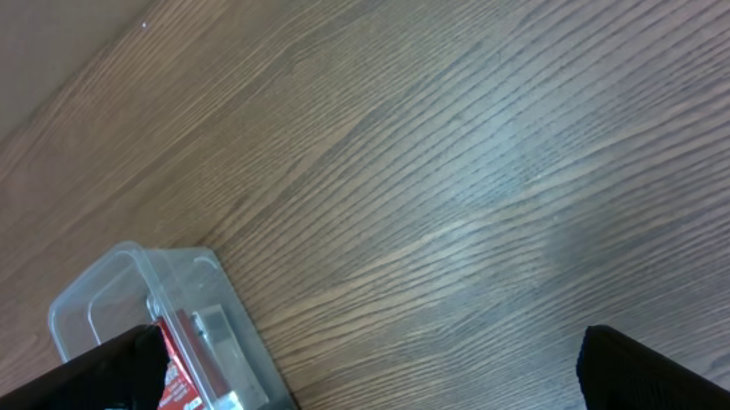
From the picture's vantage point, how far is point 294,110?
420mm

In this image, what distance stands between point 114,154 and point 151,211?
0.297ft

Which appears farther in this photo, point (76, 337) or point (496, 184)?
point (76, 337)

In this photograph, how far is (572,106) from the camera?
1.083 feet

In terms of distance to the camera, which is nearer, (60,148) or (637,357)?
(637,357)

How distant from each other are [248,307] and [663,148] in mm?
388

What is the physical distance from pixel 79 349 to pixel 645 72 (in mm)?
539

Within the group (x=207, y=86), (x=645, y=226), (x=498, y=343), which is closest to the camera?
(x=645, y=226)

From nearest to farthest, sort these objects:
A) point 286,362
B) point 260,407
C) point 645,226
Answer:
point 645,226 → point 260,407 → point 286,362

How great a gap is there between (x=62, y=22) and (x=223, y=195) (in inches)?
10.46

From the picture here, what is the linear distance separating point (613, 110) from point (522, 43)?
8.7 cm

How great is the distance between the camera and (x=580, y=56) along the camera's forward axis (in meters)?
0.327

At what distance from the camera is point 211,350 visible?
1.242 feet

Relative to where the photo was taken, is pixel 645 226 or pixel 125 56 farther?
pixel 125 56

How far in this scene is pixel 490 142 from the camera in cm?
35.3

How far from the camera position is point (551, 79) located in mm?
335

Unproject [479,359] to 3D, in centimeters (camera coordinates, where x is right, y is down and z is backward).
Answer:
(9.4, 12.7, -36.0)

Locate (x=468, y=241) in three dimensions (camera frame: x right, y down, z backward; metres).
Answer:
(0.086, 0.030, -0.361)

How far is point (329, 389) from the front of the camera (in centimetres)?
41.1

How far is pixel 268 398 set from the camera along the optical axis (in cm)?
41.0

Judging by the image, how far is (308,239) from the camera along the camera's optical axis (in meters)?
0.416

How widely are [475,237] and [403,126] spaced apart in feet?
0.373

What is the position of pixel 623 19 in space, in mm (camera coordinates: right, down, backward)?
(193, -139, -316)
